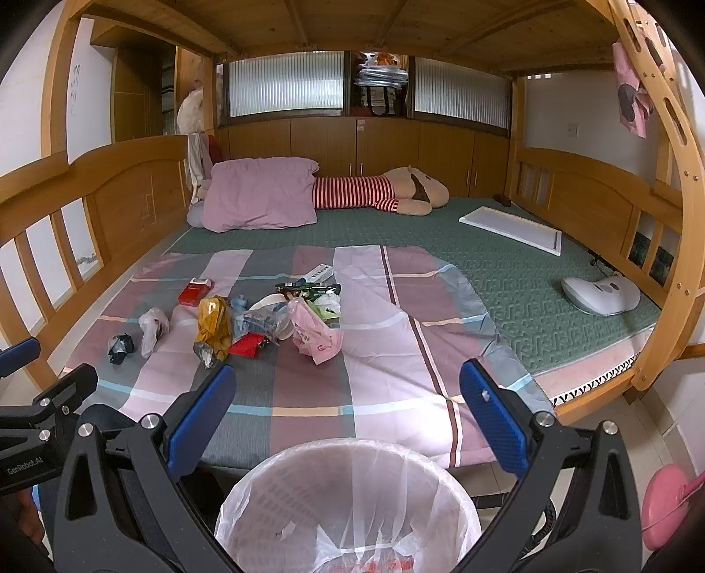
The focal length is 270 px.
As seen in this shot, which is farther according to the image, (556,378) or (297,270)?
(297,270)

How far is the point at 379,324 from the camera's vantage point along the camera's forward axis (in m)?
0.55

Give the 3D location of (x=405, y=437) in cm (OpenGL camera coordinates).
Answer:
(8.1, -21.8, -34.5)

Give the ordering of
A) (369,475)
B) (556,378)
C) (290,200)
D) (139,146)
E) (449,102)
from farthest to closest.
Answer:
1. (449,102)
2. (290,200)
3. (139,146)
4. (556,378)
5. (369,475)

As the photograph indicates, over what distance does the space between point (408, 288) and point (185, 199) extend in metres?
1.12

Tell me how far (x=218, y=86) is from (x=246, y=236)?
111.4 centimetres

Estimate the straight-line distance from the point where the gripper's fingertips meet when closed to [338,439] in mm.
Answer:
217

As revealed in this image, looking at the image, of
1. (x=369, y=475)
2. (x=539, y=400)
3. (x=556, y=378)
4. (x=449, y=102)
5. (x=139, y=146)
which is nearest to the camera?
(x=369, y=475)

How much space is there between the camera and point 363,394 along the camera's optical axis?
1.318 ft

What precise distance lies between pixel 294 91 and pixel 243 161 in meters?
0.62

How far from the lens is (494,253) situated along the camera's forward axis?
872mm

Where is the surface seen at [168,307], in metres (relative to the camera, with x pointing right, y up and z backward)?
(-0.460, -0.053, -0.580)

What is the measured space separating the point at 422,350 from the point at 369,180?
1.03 m

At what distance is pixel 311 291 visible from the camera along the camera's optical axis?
0.58m

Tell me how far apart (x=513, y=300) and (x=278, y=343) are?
1.911 feet

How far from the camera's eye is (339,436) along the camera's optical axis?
34.4cm

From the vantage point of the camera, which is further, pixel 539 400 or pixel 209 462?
pixel 539 400

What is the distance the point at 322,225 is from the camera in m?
1.07

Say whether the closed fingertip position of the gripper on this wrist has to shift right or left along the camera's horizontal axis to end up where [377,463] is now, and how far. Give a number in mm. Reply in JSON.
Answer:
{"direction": "right", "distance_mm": 33}

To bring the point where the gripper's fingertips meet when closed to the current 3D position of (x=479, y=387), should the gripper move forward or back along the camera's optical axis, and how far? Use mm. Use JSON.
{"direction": "back", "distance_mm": 41}

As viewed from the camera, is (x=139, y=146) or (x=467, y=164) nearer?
(x=139, y=146)

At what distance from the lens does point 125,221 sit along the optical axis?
675mm

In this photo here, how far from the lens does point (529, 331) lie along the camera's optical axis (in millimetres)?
516

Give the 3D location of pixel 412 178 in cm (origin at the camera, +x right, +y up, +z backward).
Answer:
(31.3, 53.8, -125.0)

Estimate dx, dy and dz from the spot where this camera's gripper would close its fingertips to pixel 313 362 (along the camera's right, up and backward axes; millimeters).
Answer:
(-64, -96, -331)

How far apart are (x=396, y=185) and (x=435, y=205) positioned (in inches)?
8.61

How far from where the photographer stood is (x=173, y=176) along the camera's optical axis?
0.96 meters
